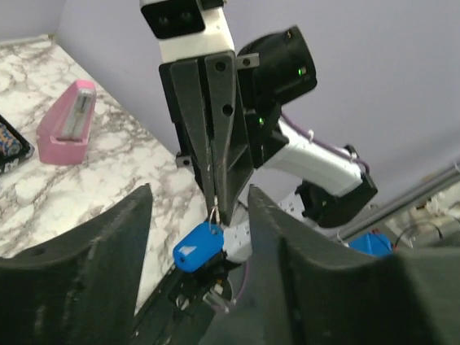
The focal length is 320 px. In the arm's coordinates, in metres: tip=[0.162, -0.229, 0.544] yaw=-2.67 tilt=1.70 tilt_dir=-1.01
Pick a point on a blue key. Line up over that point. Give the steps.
Blue key: pixel (199, 250)
Going straight down, the gripper lands: below the picture
Gap right in the picture ≈ 0.041 m
Gap up in the picture ≈ 0.018 m
Picture right, in the arm's axes = (cos(yaw), sin(yaw)) = (cos(-2.67), sin(-2.67)) = (-0.891, -0.454)
Picture up, in the arm's axes = (-sin(yaw), cos(yaw)) = (0.454, -0.891)
Move = gap right · picture right + gap up · picture up = 0.041 · (-0.891, -0.454) + 0.018 · (0.454, -0.891) = (-0.028, -0.035) m
Goal = tip + move = (0.162, -0.229) + (-0.028, -0.035) = (0.134, -0.264) m
Distance to move = √((-0.028)² + (-0.035)²) = 0.045 m
Lined up to begin with (within 0.02 m)? 0.045 ≥ 0.02, so no
